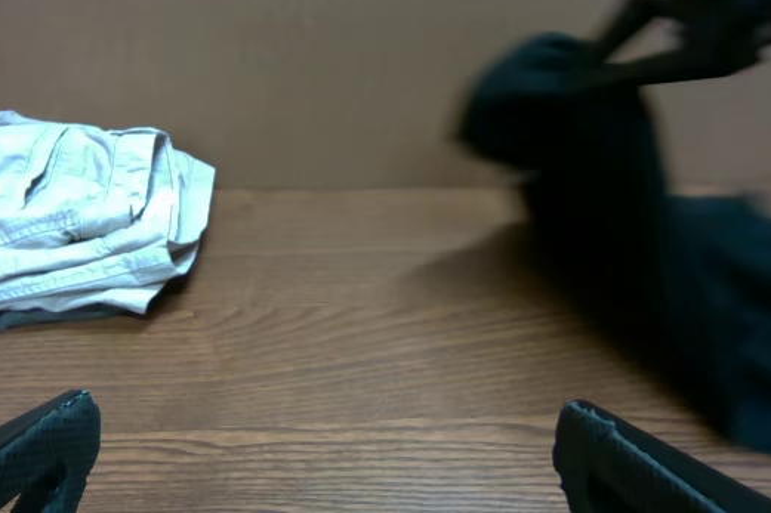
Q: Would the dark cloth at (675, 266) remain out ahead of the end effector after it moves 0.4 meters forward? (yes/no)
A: No
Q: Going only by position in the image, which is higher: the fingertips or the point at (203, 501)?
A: The fingertips
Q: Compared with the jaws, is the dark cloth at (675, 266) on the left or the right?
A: Right
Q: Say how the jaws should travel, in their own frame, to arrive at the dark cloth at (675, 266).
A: Right by 0.222 meters, down by 0.073 meters, forward by 0.199 meters
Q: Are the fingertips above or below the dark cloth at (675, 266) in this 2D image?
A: Below
